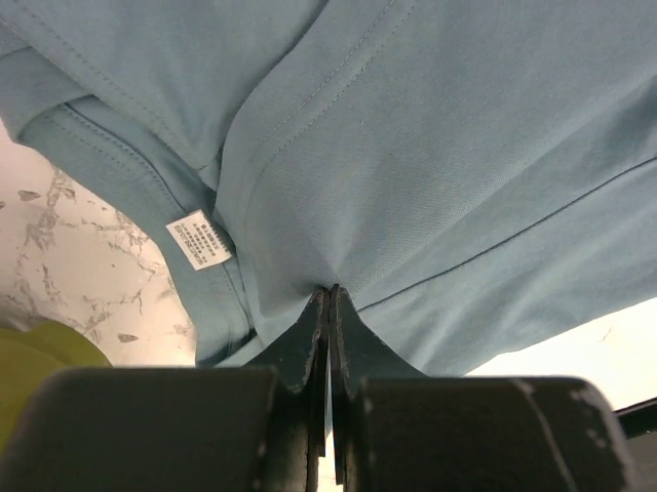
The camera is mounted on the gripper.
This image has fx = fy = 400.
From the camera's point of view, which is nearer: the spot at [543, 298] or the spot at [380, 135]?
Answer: the spot at [380, 135]
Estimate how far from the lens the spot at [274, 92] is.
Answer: around 15.6 cm
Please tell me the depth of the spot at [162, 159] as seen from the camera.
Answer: around 17.9 cm
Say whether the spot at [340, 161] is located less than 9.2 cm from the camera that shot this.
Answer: no
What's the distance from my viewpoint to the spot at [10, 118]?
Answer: around 15.9 cm
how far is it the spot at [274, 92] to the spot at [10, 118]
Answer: around 10.7 cm
